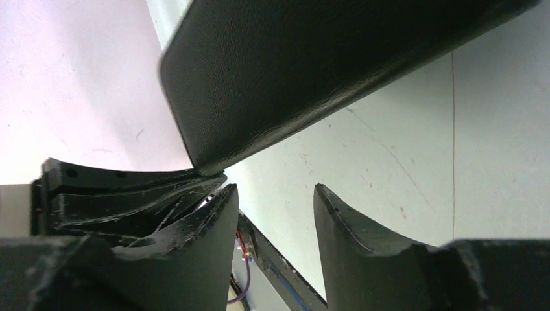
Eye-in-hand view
### Depth to point (332, 85), please. I need it in mm. A rough figure will do. Format: JSON
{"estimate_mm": 110}

### Measured from the camera, is point (447, 117) farther than point (153, 135)? Format: JSON
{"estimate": false}

### Which sits closer to the camera, point (277, 76) or point (182, 58), in this frame? Format: JSON
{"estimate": "point (277, 76)"}

### Point (430, 77) and point (447, 117): distance (mm)? A rough figure will do. Format: JSON
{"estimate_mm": 19}

### Tell me the distance from the viewpoint to point (424, 142). I need it in mm. A rough figure will do. Format: JSON
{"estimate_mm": 136}

### what is distance of point (430, 77) to the camera
I need it in mm. A rough figure will do. Format: JSON
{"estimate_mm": 121}

### how far point (332, 85) from point (182, 58)
I need it in mm. A rough figure will do. Format: JSON
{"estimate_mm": 95}

